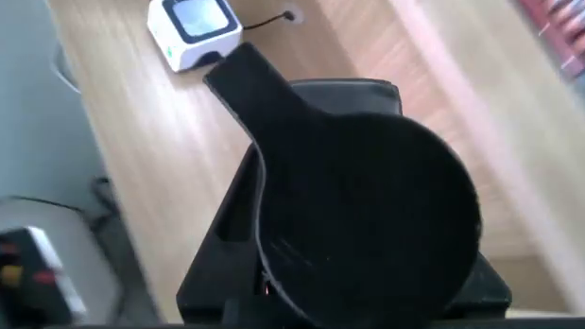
The 3D distance between the spot at (552, 102) and the spot at (187, 106) comes to 0.448 meters.
Seen from the camera, of the spot at (458, 66) and the spot at (94, 91) the further one is the spot at (94, 91).
From the lens, the spot at (128, 156) is about 0.401 meters away.
The spot at (501, 65) appears at a camera distance of 0.304 meters.
Taking the spot at (513, 86) as the reference, the spot at (187, 106) is farther away by 0.163 meters.
The spot at (552, 102) is at a depth of 0.312 meters.
In the real scene, the spot at (94, 91) and the spot at (128, 156) are separated by 0.107 meters, point to point.
